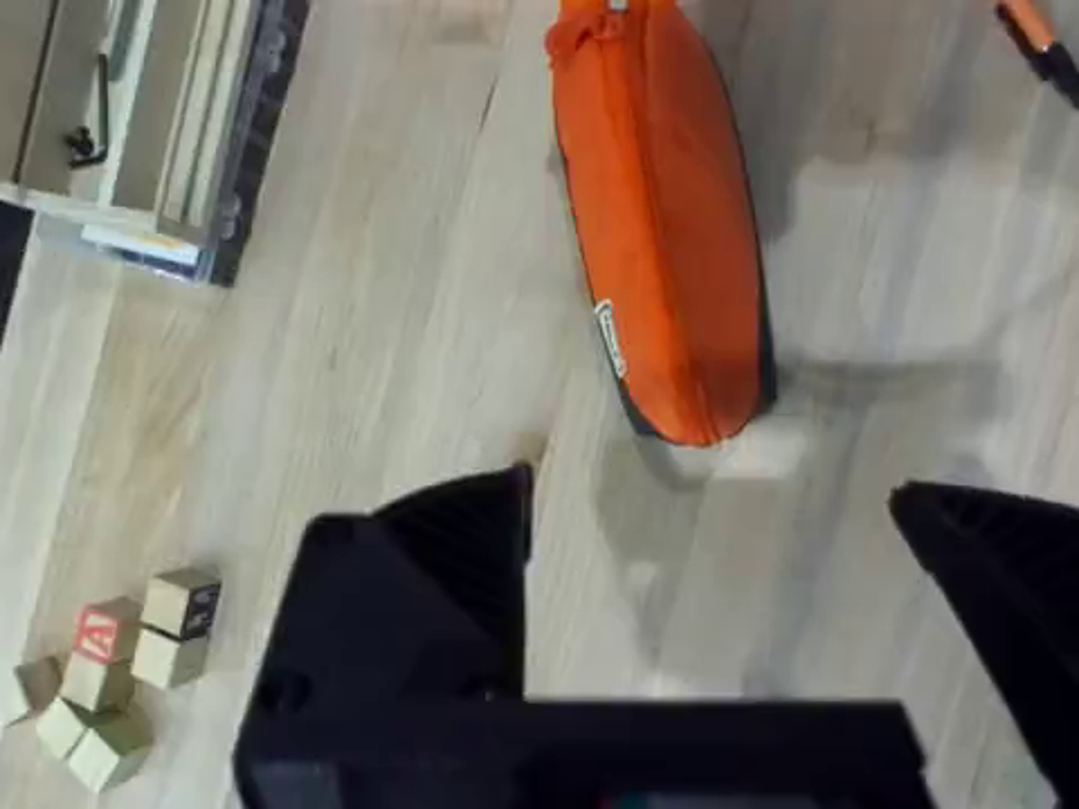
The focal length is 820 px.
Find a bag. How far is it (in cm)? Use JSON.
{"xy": [671, 225], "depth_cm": 35.1}
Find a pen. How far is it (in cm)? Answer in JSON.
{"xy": [1048, 43], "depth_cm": 38.4}
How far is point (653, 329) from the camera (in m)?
0.355
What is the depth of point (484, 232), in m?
0.475
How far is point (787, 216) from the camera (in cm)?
42.5
